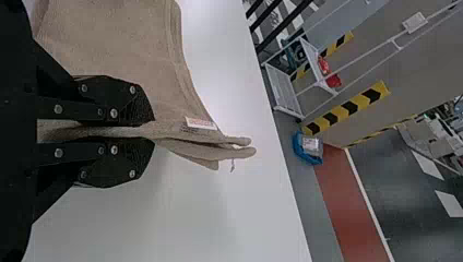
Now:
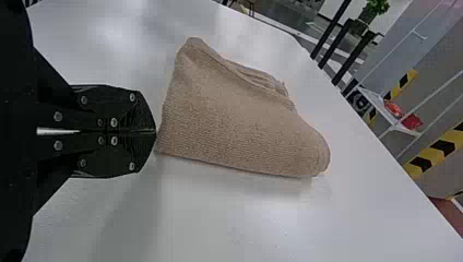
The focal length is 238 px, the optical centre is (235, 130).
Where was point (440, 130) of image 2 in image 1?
[352, 93]
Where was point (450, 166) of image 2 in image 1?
[350, 123]
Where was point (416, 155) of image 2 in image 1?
[329, 111]
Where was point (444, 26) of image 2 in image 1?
out of view
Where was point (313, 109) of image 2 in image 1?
[213, 59]
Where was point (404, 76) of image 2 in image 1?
[342, 37]
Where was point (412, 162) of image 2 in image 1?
[324, 116]
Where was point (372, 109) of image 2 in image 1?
[308, 63]
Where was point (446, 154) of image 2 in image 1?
[349, 113]
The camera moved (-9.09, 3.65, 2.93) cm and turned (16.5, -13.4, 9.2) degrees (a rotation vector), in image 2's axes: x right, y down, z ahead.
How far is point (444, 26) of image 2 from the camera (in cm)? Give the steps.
Same point in image 1: out of view, so can't triangulate
Estimated depth ≈ 186.2 cm
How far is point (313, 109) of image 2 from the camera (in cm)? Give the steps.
Same point in image 1: (213, 59)
Lens distortion: small
Without the rotation = (213, 59) rotated by (-16.5, 13.4, -9.2) degrees = (264, 129)
Disparity in x = 264 - 313 = -49 px
Pixels from centre = 264 - 235 = 29 px
Depth = (focal length × move right - pixels from centre × move ahead) / disparity = (238 × (-9.09) - 29 × 2.93) / (-49) = (-2163.42 - 84.97) / (-49) = -2248.39 / (-49) = 45.9 cm
